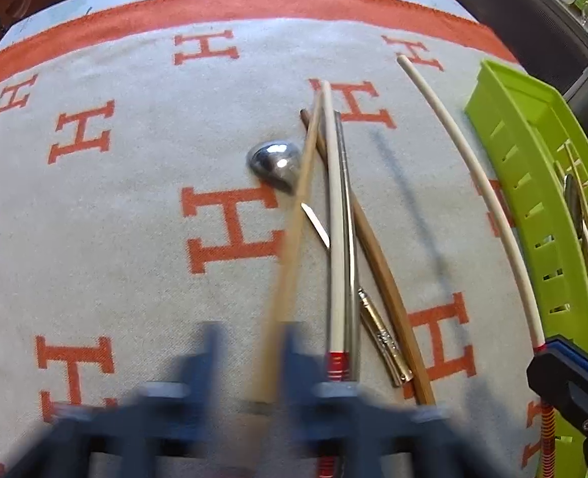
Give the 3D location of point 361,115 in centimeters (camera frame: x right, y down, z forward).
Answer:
(4.4, -7.6, 18.1)

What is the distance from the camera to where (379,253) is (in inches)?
5.66

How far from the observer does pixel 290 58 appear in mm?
194

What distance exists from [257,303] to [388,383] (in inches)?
2.79

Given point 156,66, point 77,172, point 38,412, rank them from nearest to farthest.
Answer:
point 38,412 → point 77,172 → point 156,66

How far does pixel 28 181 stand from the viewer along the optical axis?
13.7 cm

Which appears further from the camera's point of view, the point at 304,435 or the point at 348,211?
the point at 348,211

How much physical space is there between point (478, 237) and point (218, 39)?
0.225 m

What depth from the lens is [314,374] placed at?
3.40 inches

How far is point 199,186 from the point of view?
0.149 meters

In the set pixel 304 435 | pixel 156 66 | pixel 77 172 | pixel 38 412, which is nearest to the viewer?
pixel 304 435

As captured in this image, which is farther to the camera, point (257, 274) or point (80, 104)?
point (80, 104)

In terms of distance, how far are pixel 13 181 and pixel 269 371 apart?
0.192 meters

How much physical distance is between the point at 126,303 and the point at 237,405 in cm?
6.7

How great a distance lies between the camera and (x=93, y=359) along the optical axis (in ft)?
0.366

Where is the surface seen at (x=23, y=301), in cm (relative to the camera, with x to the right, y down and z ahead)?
(-13.8, 3.2, 11.3)

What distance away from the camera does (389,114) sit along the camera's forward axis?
7.29 inches

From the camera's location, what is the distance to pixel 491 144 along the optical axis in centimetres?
18.2

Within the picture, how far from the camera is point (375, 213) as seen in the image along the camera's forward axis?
0.513 ft

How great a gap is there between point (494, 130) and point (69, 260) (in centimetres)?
27.3

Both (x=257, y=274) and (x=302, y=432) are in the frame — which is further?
(x=257, y=274)

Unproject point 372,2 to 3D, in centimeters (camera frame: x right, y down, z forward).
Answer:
(9.3, -24.9, 25.4)

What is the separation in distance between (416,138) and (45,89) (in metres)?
0.277
